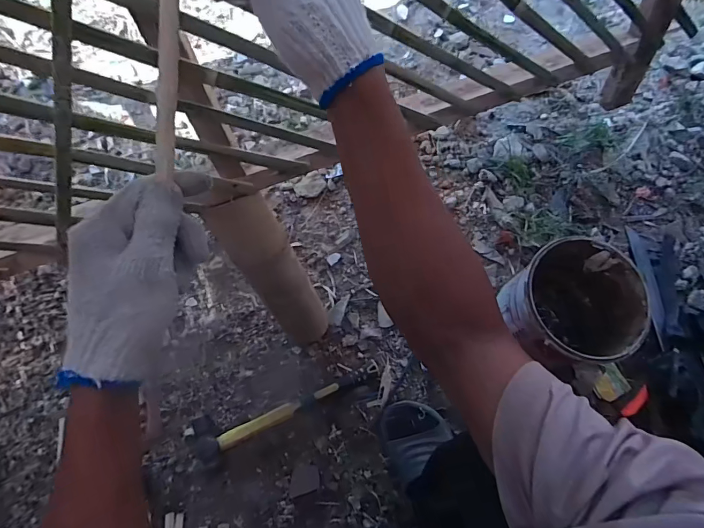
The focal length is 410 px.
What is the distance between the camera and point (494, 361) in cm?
30.1

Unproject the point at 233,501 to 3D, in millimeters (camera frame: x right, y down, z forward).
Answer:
(-190, 386, 685)

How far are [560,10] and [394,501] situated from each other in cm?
74.6

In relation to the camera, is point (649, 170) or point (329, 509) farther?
point (649, 170)

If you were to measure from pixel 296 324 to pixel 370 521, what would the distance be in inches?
13.19

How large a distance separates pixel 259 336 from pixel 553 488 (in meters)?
0.597

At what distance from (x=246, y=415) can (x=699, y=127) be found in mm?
1124

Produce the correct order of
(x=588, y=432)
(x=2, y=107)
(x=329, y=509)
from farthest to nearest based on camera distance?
(x=329, y=509)
(x=2, y=107)
(x=588, y=432)

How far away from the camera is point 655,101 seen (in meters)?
0.877

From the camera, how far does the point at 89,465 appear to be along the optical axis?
0.295m

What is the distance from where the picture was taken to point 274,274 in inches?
23.26

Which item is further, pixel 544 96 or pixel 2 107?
pixel 544 96

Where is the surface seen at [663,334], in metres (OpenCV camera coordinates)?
(0.552, 0.125, 0.675)

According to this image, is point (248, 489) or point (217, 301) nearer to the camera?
point (248, 489)

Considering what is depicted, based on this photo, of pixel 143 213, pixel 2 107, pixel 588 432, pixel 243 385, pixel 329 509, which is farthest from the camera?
pixel 243 385

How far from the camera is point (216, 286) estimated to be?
79.8 centimetres

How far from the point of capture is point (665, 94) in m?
0.877

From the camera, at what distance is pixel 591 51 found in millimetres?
527

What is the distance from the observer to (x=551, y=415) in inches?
10.00

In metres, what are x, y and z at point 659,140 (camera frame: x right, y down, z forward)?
(0.679, -0.274, 0.842)

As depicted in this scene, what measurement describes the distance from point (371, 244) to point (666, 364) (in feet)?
1.971

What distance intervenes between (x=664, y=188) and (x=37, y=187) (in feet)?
3.424

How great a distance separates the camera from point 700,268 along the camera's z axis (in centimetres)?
75.6
